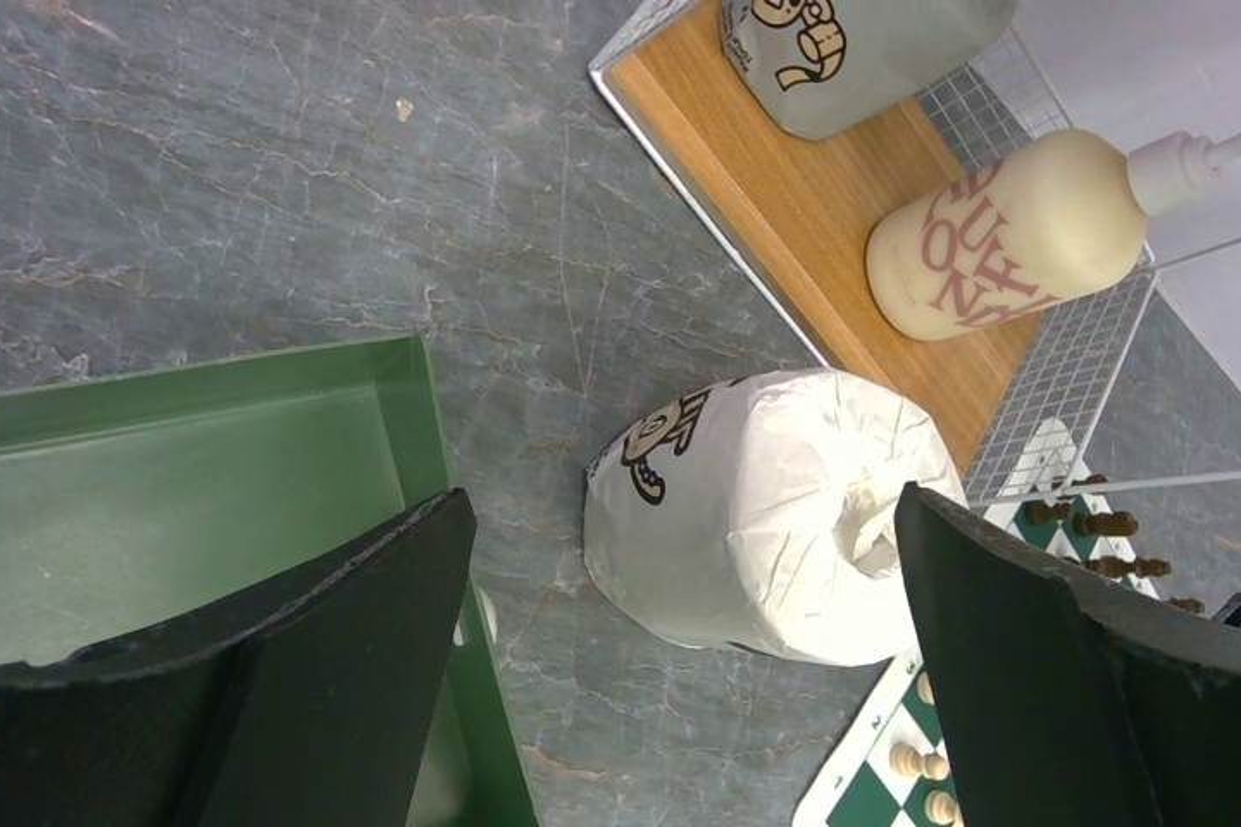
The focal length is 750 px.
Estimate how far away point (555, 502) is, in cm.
30.5
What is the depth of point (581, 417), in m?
0.317
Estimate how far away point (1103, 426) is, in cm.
54.9
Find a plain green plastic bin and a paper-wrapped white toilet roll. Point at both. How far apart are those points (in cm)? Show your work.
Plain green plastic bin: pixel (174, 466), depth ≈ 23.4 cm
Paper-wrapped white toilet roll: pixel (779, 500), depth ≈ 22.8 cm
Difference across the image ≈ 19.1 cm
Depth difference = 23.4 - 22.8 = 0.6 cm
Straight-line distance = √(difference across the image² + depth difference²) = √(19.1² + 0.6²) = 19.1 cm
